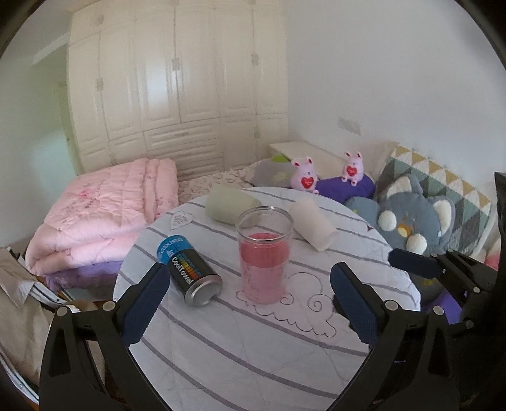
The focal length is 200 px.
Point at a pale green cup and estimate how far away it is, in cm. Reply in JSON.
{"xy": [231, 207], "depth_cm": 38.1}
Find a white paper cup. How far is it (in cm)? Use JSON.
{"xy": [313, 226], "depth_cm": 33.1}
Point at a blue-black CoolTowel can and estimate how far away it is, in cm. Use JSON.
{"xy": [188, 273], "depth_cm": 23.9}
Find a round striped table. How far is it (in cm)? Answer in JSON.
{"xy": [259, 341], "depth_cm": 20.8}
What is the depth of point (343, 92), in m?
1.15
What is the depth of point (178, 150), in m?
1.81
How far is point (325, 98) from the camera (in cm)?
136.4
